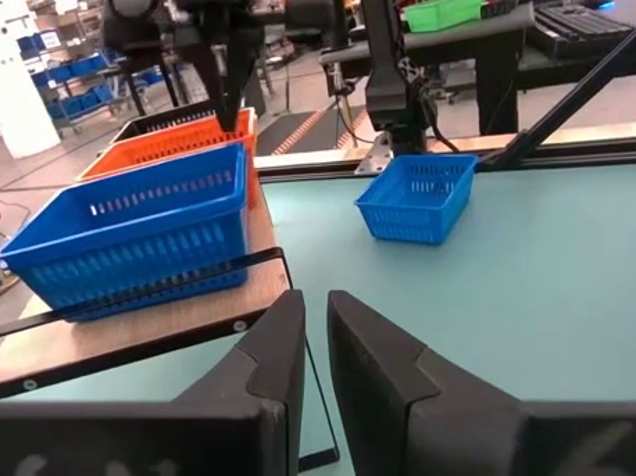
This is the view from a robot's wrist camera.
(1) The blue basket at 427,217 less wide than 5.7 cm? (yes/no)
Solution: No.
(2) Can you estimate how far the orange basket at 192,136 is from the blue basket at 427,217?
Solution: Roughly 27.6 cm.
